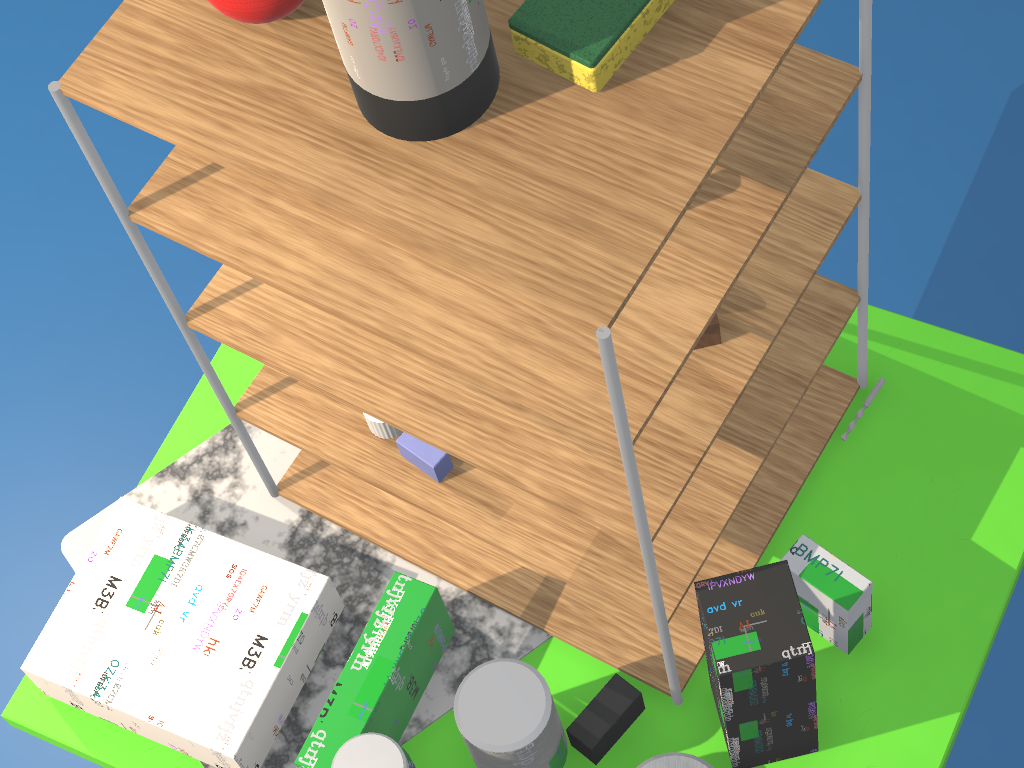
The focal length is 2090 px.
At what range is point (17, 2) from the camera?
3185 millimetres

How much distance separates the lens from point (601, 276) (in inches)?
46.14

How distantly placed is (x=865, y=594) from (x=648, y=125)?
518 millimetres

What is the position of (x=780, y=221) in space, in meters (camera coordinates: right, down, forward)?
(0.194, -0.117, 1.510)

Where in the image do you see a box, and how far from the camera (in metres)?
[830, 594], 1.582 metres

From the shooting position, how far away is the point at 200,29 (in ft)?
4.269

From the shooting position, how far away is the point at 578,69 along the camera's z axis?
4.008ft

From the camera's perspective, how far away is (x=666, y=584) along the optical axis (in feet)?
5.050

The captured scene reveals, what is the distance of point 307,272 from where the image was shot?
137.4 centimetres

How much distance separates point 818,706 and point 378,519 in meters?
0.398

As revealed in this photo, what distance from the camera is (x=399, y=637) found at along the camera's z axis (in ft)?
5.293

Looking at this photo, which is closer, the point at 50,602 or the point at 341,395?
the point at 341,395

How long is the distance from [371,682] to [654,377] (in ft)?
1.399

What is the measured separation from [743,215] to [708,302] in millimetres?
68

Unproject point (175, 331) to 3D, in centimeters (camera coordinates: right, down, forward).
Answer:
(-45.9, -7.2, 285.3)

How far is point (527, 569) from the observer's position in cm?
171.8

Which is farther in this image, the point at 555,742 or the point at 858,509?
the point at 858,509
